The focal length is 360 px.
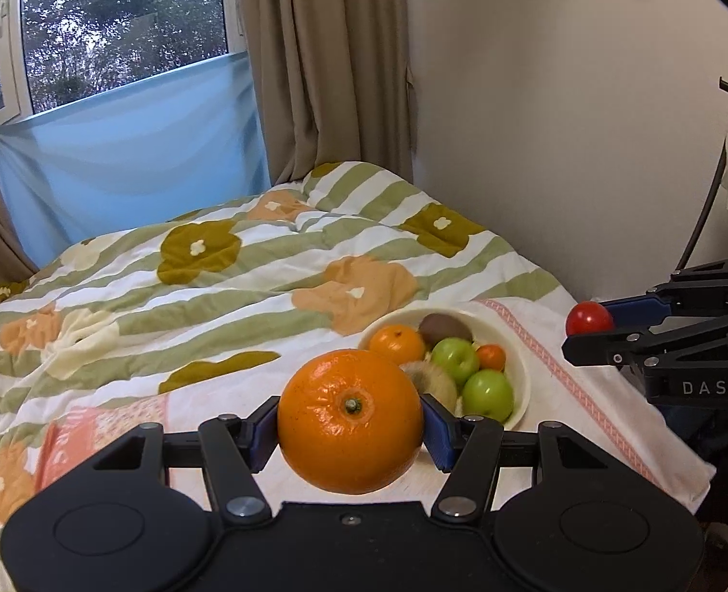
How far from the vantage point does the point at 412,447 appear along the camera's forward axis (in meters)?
0.124

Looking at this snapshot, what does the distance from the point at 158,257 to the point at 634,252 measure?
130.6 centimetres

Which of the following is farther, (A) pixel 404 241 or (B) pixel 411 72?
(B) pixel 411 72

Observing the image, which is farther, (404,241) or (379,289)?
(404,241)

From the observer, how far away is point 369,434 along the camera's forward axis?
4.55 inches

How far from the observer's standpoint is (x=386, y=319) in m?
0.431

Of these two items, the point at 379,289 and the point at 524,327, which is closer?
the point at 524,327

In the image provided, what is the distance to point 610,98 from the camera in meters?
0.629

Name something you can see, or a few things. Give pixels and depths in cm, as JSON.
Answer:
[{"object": "red tomato", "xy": [589, 318], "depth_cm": 17.2}, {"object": "bedspread", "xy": [213, 286], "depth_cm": 82.6}, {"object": "brown kiwi", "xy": [445, 327], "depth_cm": 41.0}, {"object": "fruit bowl", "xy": [521, 373], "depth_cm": 36.3}, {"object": "pale cloth", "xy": [574, 397], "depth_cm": 36.4}, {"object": "small mandarin", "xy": [491, 357], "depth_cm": 37.5}]

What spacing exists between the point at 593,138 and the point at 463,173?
58.2 centimetres

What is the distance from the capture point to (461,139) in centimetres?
119.9

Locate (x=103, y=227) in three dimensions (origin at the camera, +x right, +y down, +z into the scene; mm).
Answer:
(-1074, -307, 1185)

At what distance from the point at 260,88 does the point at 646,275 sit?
1.336 m

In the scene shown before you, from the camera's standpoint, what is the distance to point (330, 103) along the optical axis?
1.150m

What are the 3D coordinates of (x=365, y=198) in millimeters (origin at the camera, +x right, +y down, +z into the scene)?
(7, -318, 1140)

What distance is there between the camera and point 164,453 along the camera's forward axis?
78 mm

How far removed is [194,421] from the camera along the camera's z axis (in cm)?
35.0

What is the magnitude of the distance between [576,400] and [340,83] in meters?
1.230
